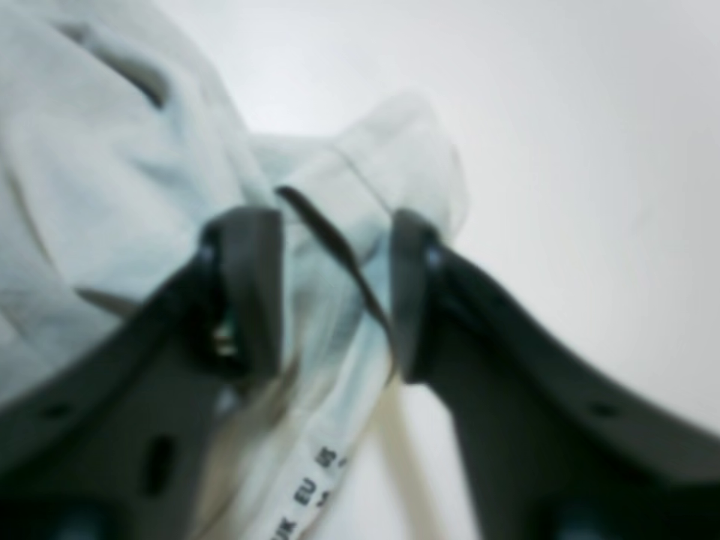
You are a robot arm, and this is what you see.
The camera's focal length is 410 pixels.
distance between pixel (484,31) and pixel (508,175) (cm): 6.4
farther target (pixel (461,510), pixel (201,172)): pixel (461,510)
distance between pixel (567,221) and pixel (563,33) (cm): 8.5
